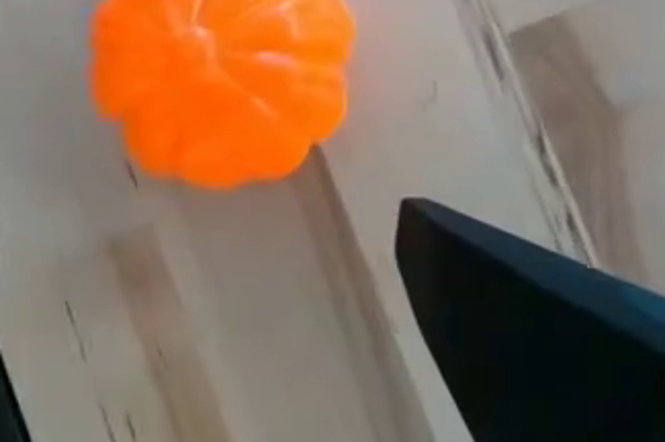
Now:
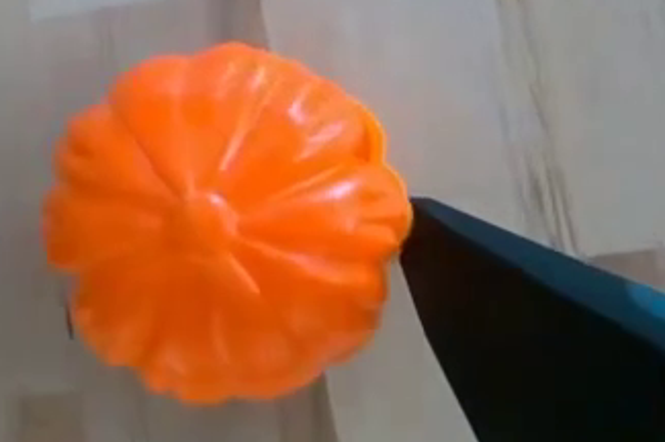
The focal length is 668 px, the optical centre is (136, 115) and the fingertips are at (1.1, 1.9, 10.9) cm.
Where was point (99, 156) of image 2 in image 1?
[115, 24]
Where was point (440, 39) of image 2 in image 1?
out of view
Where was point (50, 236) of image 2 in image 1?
[96, 91]
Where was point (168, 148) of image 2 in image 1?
[160, 5]
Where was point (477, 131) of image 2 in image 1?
out of view
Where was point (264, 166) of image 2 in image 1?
[227, 1]
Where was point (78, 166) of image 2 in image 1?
[104, 36]
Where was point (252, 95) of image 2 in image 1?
out of view
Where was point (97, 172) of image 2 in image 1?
[116, 36]
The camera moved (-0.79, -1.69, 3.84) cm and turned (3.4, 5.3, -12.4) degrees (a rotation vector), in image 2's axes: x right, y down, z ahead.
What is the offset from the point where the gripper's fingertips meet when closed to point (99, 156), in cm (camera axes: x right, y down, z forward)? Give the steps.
Same point in image 1: (115, 24)
Lens distortion: small
With the camera's turn undone = (115, 24) rotated by (-3.4, -5.3, 12.4) degrees = (69, 54)
Disparity in y = 54 - 156 = -102 px
Pixels from centre = 54 - 115 = -61 px
Depth = (focal length * move down - pixels from centre * move ahead) / disparity = (668 * (-1.69) - (-61) * 3.84) / (-102) = (-1128.92 - (-234.24)) / (-102) = -894.68 / (-102) = 8.8 cm
Right of the camera = (x - centre x) * depth / focal length = (99 - 136) * 8.8 / 668 = -0.5 cm
Down from the camera = (y - centre y) * depth / focal length = (156 - 115) * 8.8 / 668 = 0.5 cm
From the fingertips = (right, down, depth) - fingertips = (-0.5, 0.5, 8.8) - (1.1, 1.9, 10.9) = (-1.6, -1.4, -2.1) cm
Is that point where the fingertips would close? no
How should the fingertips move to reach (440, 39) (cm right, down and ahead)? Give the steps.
Same point in image 1: out of view, so can't triangulate
Estimated depth ≈ 11.9 cm
Right of the camera = (x - centre x) * depth / focal length = (440 - 136) * 11.9 / 668 = 5.4 cm
Down from the camera = (y - centre y) * depth / focal length = (39 - 115) * 11.9 / 668 = -1.4 cm
From the fingertips = (right, down, depth) - fingertips = (5.4, -1.4, 11.9) - (1.1, 1.9, 10.9) = (4.3, -3.3, 1.0) cm
Is that point where the fingertips would close? no
